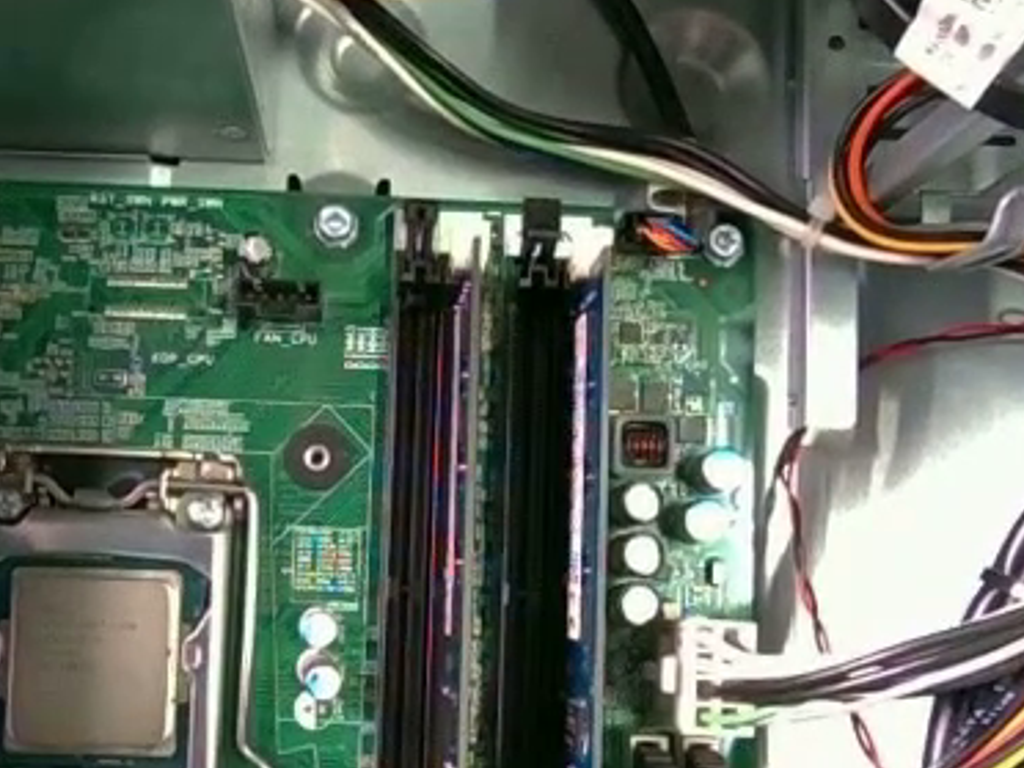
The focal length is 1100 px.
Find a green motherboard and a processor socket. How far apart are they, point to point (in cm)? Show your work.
Green motherboard: at (61, 323), depth ≈ 20.1 cm
Processor socket: at (92, 662), depth ≈ 19.1 cm
Offset in the image plane ≈ 6.1 cm
Depth offset = 20.1 - 19.1 = 1.0 cm
Distance = √(offset in the image plane² + depth offset²) = √(6.1² + 1.0²) = 6.2 cm
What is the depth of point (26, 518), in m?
0.194
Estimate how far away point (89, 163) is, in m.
0.208
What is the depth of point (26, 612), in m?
0.191
